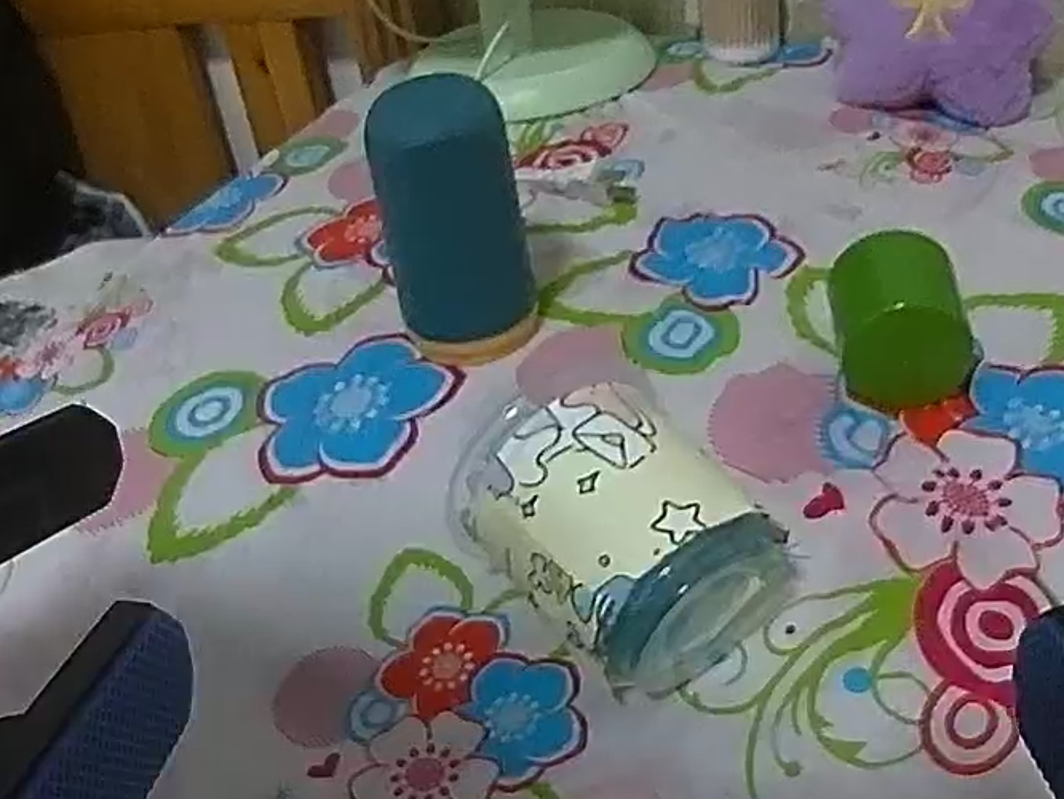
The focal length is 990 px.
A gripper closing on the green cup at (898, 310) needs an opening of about 1.9 in.
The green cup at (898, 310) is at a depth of 13.0 in.
